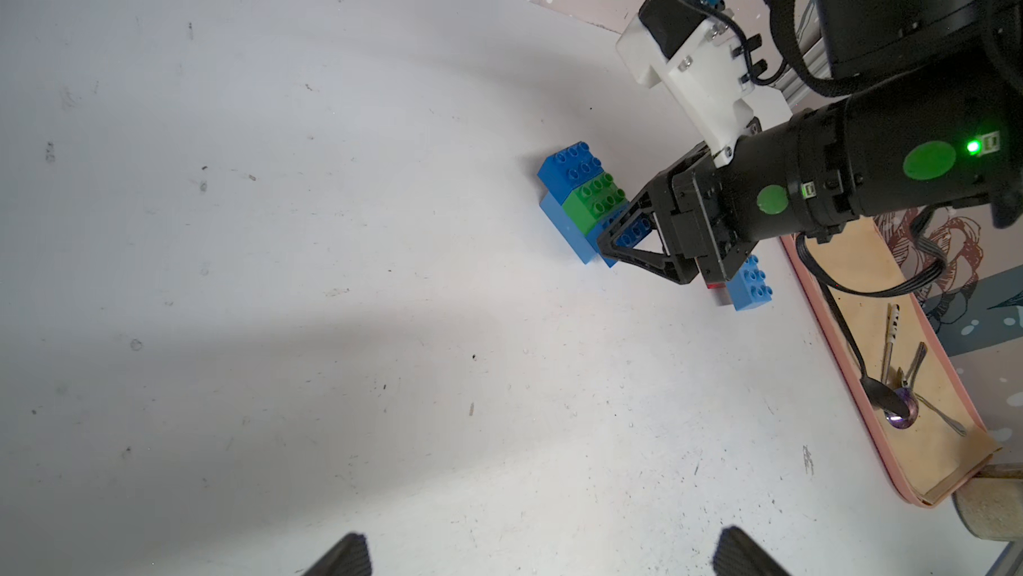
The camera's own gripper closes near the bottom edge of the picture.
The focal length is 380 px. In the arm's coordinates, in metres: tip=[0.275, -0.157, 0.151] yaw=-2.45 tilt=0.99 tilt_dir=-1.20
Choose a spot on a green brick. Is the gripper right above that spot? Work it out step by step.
Green brick: at (599, 195)
Where the gripper would land: (429, 534)
Gap right in the image ≈ 0.098 m
Gap up in the image ≈ 0.230 m
Image right, in the arm's axes = (cos(yaw), sin(yaw)) = (cos(-2.45), sin(-2.45)) = (-0.770, -0.638)
Image up, in the arm's axes = (-sin(yaw), cos(yaw)) = (0.638, -0.770)
Move = gap right * image right + gap up * image up = 0.098 * (-0.770, -0.638) + 0.230 * (0.638, -0.770) = (0.071, -0.240) m
Goal = tip + move = (0.275, -0.157) + (0.071, -0.240) = (0.346, -0.397) m
Length of the move = sqrt(0.071^2 + (-0.240)^2) = 0.250 m
Lined up (within 0.02 m)? 0.250 >= 0.02, so no
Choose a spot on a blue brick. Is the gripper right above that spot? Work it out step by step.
Blue brick: at (568, 167)
Where the gripper would land: (429, 534)
Gap right in the image ≈ 0.070 m
Gap up in the image ≈ 0.246 m
Image right, in the arm's axes = (cos(yaw), sin(yaw)) = (cos(-2.45), sin(-2.45)) = (-0.770, -0.638)
Image up, in the arm's axes = (-sin(yaw), cos(yaw)) = (0.638, -0.770)
Move = gap right * image right + gap up * image up = 0.070 * (-0.770, -0.638) + 0.246 * (0.638, -0.770) = (0.103, -0.234) m
Goal = tip + move = (0.275, -0.157) + (0.103, -0.234) = (0.378, -0.391) m
Length of the move = sqrt(0.103^2 + (-0.234)^2) = 0.256 m
Lined up (within 0.02 m)? 0.256 >= 0.02, so no
